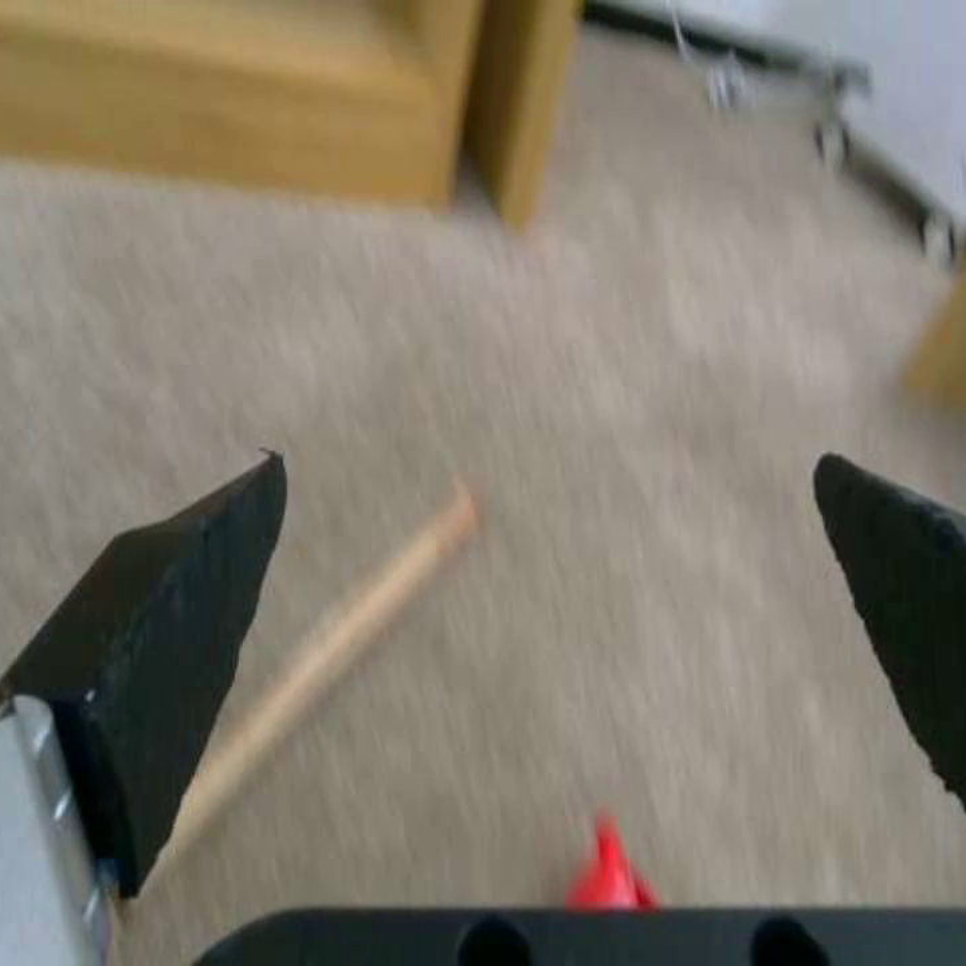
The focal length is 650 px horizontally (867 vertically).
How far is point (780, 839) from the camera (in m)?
0.397
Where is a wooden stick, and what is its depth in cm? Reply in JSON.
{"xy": [346, 632], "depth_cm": 38.7}
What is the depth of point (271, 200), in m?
0.628
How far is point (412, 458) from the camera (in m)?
0.492
